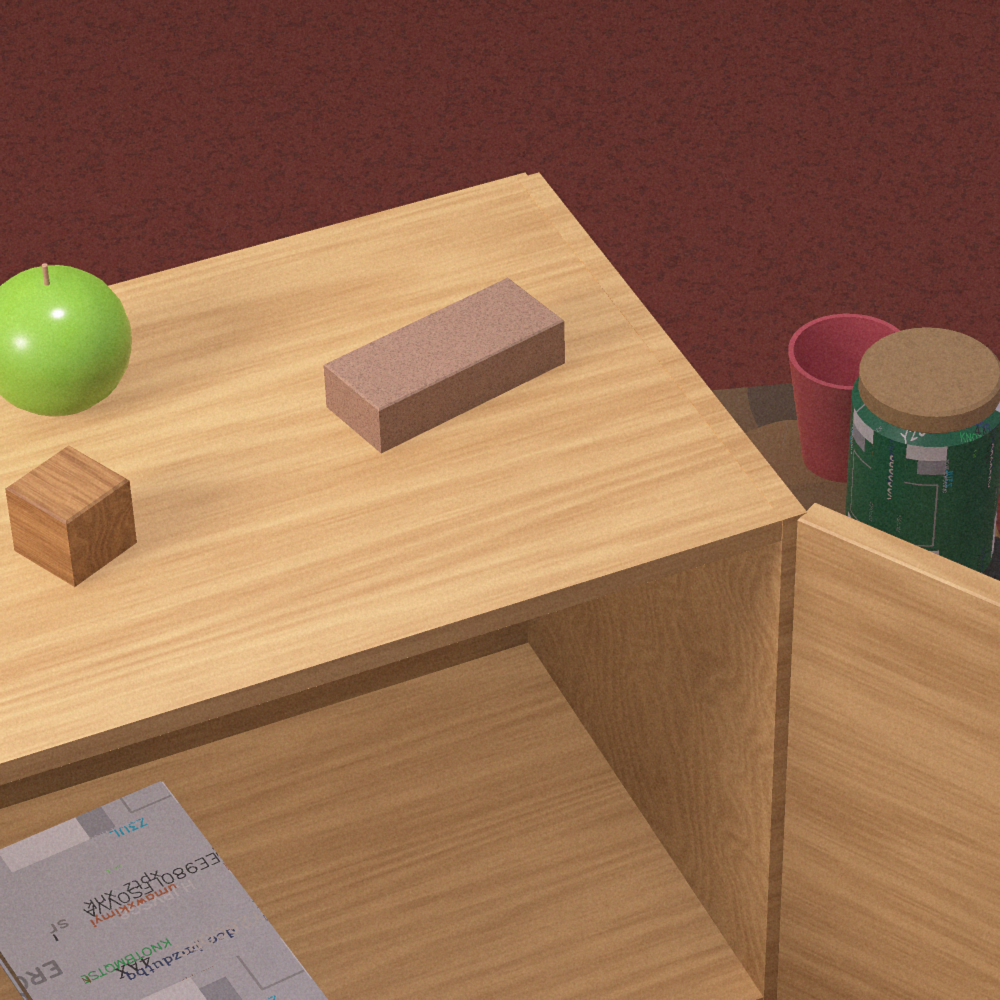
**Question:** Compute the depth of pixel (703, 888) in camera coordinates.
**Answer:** 1.72 meters

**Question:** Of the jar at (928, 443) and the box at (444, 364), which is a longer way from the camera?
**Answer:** the jar

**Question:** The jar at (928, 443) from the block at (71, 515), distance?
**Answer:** 0.57 meters

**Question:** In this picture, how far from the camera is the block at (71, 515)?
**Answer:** 1.44 meters

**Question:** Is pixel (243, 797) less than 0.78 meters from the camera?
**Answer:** no

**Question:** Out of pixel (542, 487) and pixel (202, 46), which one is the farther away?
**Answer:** pixel (202, 46)

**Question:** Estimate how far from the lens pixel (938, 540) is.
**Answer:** 1.88 meters

